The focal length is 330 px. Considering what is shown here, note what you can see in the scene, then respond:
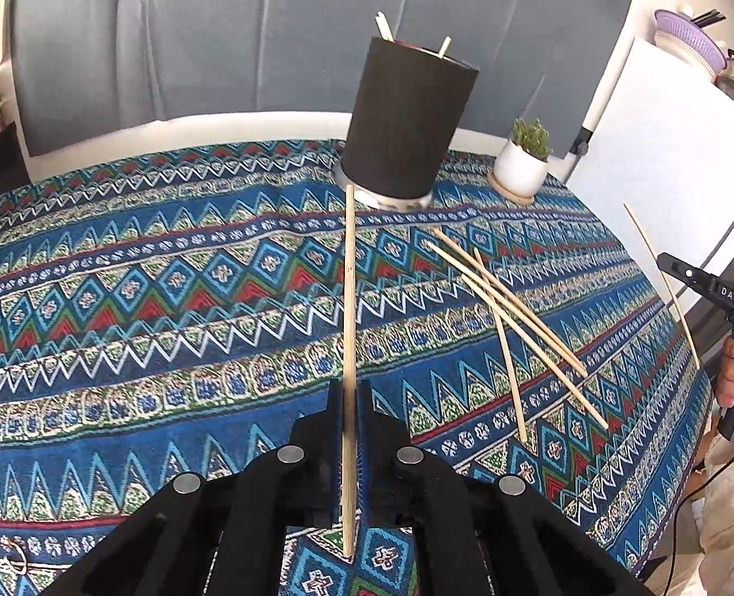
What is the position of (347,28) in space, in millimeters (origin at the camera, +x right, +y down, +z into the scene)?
(-21, -390, 364)

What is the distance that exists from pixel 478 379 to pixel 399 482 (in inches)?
6.71

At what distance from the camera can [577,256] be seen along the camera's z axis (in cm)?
40.1

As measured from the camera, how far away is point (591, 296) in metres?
0.34

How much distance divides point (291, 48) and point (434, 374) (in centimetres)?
45.5

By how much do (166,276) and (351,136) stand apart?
0.730ft

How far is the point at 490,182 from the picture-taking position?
45.2 cm

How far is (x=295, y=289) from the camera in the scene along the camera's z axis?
0.760 ft

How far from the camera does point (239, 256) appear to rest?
241 millimetres

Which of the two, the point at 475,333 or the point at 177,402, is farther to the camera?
the point at 475,333

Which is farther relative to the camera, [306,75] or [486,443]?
[306,75]

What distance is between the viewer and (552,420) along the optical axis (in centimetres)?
21.6

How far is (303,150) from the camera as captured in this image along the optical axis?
1.206ft

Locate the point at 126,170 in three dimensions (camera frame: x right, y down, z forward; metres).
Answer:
(-0.264, -0.146, 0.279)

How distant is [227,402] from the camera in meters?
0.17

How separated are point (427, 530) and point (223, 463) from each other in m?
0.14

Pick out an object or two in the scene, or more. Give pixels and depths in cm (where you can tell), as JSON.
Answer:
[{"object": "black utensil holder", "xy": [407, 123], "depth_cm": 27.0}, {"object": "white wall", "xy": [671, 172]}, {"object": "patterned tablecloth", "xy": [132, 323], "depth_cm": 17.9}, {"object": "wooden chopstick", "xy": [348, 306]}]
